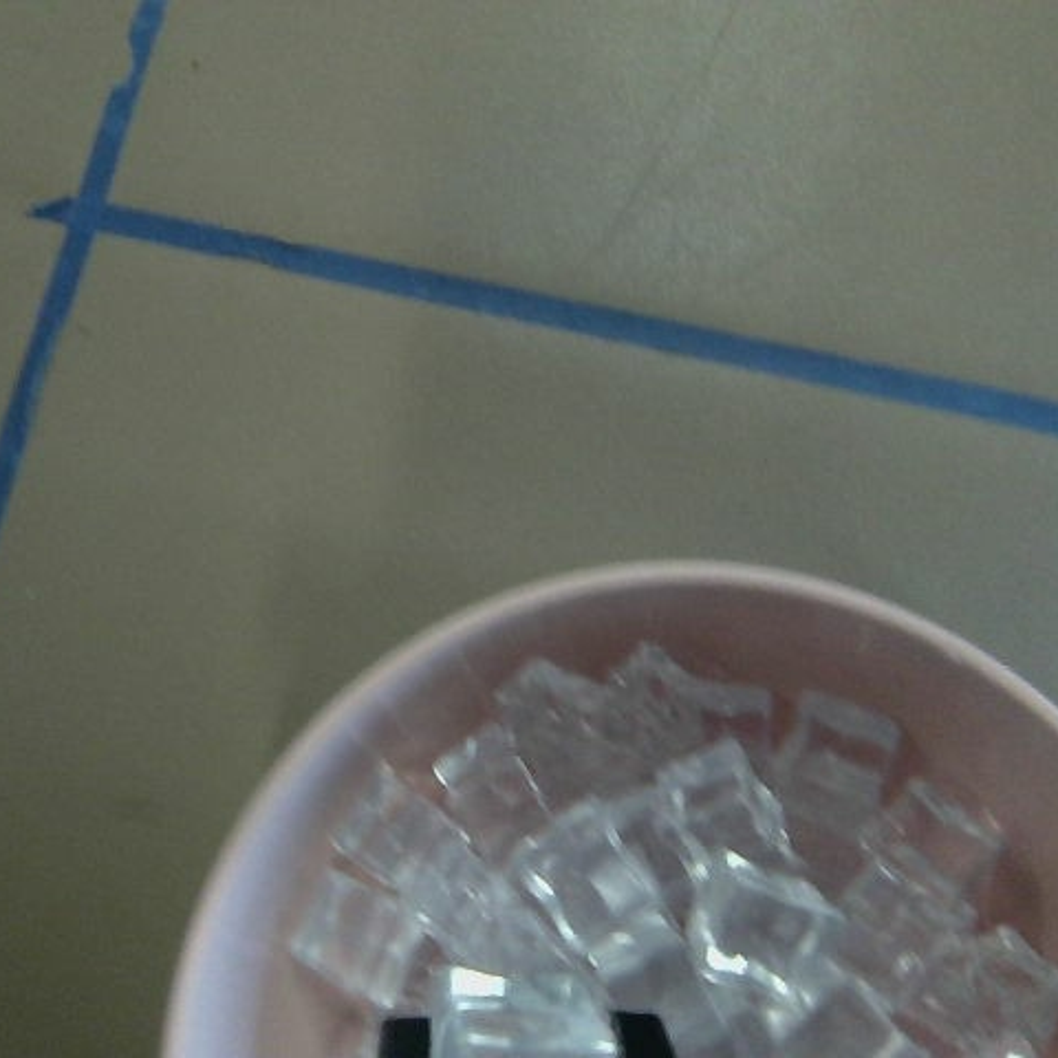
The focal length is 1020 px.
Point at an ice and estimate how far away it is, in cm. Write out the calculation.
Pixel: (355, 937)
Endpoints: (306, 913), (412, 966)
Apparent size = √((412 − 306)² + (966 − 913)²) = 119 px
Real size ≈ 2.9 cm
Distance from the camera = focal length × real size ÷ apparent size = 1020 × 2.9 ÷ 119 = 24.9 cm
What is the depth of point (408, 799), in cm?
24.5
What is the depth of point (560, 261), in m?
0.318
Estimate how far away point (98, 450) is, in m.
0.318
